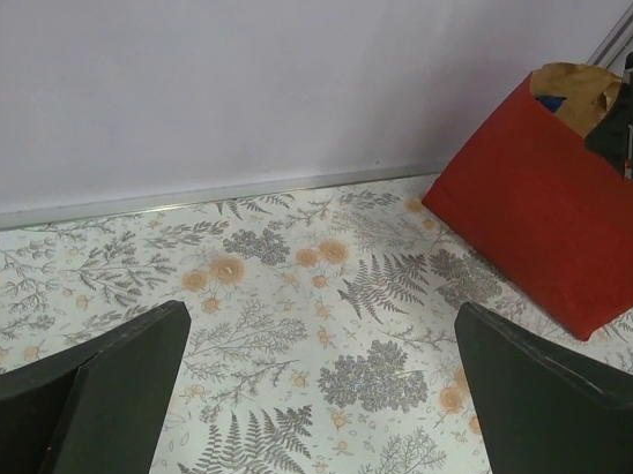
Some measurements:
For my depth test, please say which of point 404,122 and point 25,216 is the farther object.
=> Point 404,122
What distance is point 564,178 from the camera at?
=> 51.7 cm
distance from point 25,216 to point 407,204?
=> 51.5 cm
